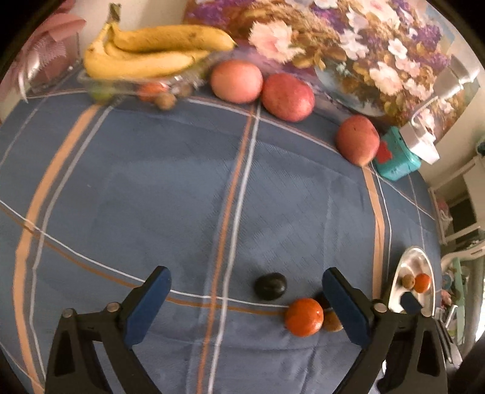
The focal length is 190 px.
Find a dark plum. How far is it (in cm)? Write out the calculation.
Position in the image: (270, 286)
Opposite edges: (253, 290), (287, 283)
Span in pixels = √((287 - 253)² + (290 - 283)²) = 35 px
True span ≈ 2.7 cm
Distance = focal length · true span / span in pixels = 190 · 2.7 / 35 = 14.7 cm
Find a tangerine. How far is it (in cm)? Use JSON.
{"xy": [304, 317], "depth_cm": 12.7}
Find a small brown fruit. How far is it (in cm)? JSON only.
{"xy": [332, 321], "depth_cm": 14.3}
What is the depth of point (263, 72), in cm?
23.0
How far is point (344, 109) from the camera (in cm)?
26.2
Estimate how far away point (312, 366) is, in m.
0.133
